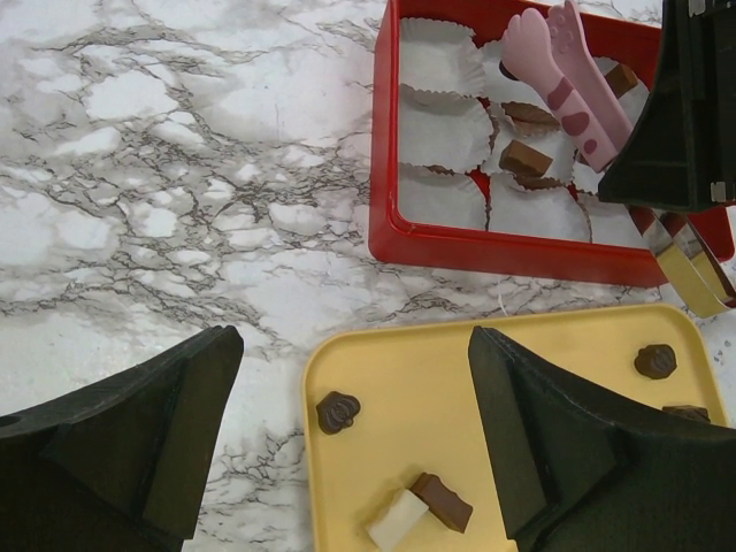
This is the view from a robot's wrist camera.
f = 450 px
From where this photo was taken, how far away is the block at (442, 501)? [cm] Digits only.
26.3
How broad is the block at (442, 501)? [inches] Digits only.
0.7
